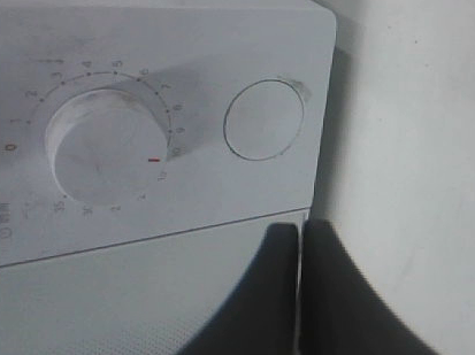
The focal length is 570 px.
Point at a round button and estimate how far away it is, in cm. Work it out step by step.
Location: (263, 121)
Edge pixels: (250, 160), (277, 80)
Apparent size = √((277 − 250)² + (160 − 80)²) = 84 px
Real size ≈ 3.4 cm
Distance = focal length × real size ÷ apparent size = 570 × 3.4 ÷ 84 = 23.1 cm
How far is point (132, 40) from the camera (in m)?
0.191
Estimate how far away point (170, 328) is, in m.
0.248
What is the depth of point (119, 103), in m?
0.184
